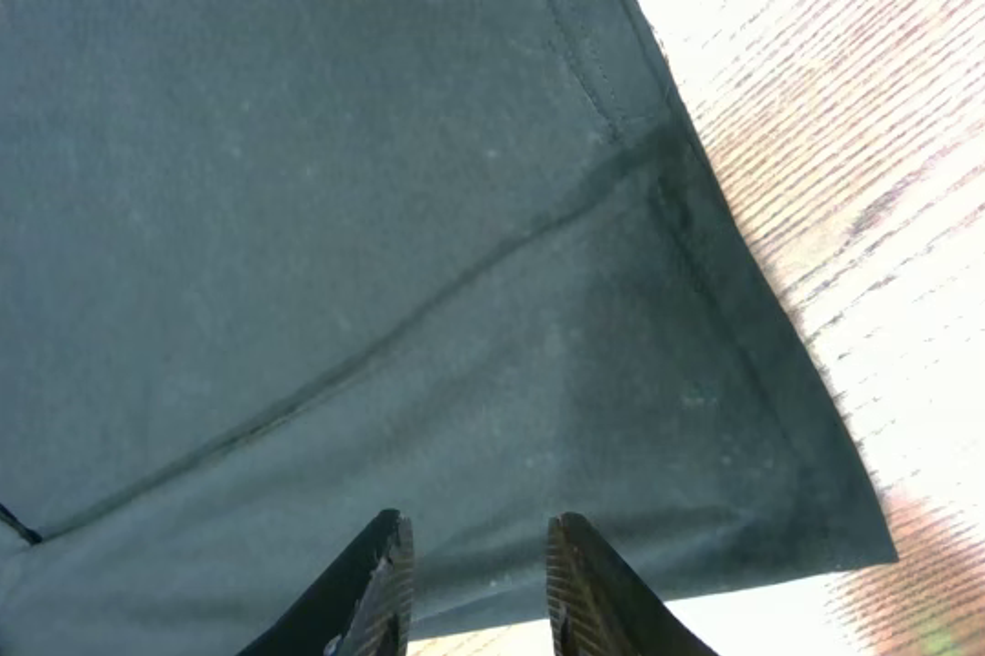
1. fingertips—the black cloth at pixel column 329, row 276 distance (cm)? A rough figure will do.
~15 cm.
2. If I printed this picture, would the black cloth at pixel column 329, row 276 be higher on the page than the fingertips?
Yes.
